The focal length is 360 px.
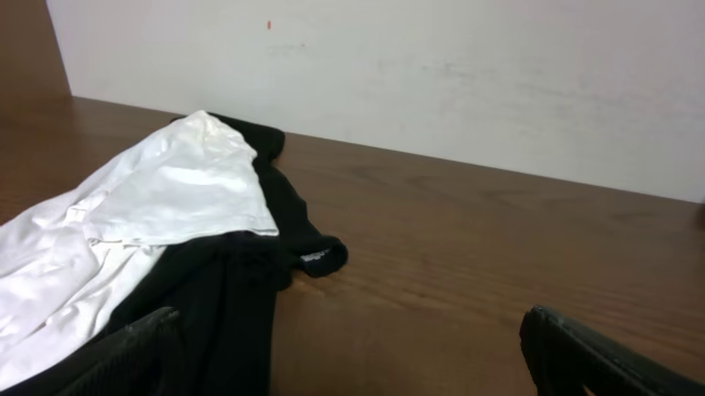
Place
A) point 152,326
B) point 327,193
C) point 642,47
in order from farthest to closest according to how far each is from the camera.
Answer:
point 642,47 → point 327,193 → point 152,326

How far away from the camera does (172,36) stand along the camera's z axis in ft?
1.849

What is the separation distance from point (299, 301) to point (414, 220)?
192 mm

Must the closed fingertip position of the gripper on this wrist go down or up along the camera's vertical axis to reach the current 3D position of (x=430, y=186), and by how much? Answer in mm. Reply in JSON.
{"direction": "up", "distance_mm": 51}

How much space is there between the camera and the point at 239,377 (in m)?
0.238

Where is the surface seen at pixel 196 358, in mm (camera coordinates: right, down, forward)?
(-105, 105, 234)

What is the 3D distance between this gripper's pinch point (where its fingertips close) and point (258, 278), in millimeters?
224

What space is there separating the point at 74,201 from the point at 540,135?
0.633 m

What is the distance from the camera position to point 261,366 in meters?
0.252

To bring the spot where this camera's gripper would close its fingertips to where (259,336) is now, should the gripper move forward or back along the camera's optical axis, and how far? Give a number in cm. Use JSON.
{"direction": "forward", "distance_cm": 17.5}

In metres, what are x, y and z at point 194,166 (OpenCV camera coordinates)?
(-0.191, -0.038, 0.422)

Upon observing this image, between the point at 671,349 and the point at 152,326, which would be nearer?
the point at 152,326

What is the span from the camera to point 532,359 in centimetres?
9.2

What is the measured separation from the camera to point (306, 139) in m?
0.609

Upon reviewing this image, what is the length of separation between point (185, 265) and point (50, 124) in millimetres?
422

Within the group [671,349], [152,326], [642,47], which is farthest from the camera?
[642,47]

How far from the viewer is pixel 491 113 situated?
57.5 cm

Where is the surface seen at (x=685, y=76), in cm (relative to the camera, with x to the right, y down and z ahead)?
(48.5, -17.9, 52.0)

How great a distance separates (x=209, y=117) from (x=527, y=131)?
51.2 centimetres

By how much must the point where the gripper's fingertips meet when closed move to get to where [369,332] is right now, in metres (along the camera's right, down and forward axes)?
(0.012, 0.076, 0.198)

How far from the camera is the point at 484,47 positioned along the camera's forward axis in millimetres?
528

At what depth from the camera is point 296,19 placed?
20.99 inches

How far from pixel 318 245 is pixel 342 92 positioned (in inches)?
12.67

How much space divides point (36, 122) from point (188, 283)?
45.7 centimetres

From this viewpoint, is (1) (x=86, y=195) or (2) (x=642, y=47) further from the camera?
(2) (x=642, y=47)

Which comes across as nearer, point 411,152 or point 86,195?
point 86,195

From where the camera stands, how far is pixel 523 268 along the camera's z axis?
1.292 feet
